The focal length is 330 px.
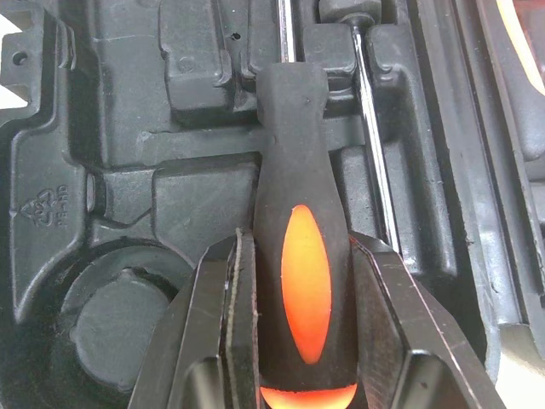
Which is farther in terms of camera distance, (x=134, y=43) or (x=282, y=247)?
(x=134, y=43)

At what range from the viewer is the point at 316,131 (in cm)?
9.2

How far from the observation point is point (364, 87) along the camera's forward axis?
114mm

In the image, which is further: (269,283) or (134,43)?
(134,43)

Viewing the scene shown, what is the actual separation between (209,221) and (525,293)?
0.092 metres

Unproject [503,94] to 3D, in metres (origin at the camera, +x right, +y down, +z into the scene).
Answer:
(0.070, -0.034, 0.100)

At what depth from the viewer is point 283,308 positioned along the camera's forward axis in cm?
7.8

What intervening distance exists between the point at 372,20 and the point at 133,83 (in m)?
0.091

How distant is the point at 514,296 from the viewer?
0.093 metres

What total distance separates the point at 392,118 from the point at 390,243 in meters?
0.043

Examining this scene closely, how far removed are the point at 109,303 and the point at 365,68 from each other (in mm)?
115

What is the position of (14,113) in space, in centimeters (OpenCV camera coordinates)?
(-8.3, -3.0, 10.7)

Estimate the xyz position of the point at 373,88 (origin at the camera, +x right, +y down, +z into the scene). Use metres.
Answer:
(0.034, -0.041, 0.114)

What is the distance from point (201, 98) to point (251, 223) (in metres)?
0.048

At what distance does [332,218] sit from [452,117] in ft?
0.177

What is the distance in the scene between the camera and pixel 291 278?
0.079 m

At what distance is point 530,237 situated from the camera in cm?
9.1

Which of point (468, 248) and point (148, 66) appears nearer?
point (468, 248)

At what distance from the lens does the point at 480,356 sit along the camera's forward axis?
0.290 feet

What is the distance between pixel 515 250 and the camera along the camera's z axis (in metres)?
0.093

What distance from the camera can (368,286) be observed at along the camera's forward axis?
0.073 metres
